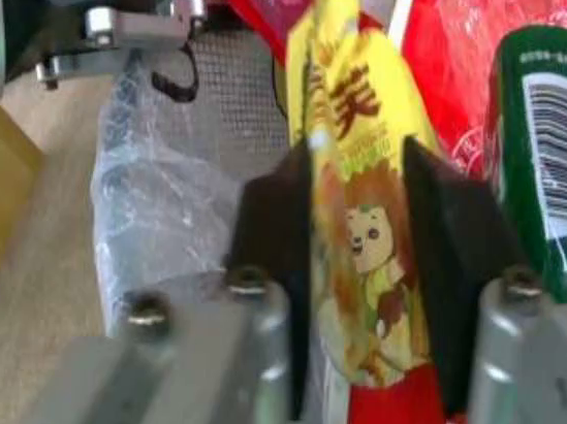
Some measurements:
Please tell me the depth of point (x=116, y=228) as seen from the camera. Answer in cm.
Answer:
16.2 cm
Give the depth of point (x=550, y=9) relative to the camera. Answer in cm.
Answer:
15.6 cm
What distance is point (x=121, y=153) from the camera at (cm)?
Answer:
17.1 cm
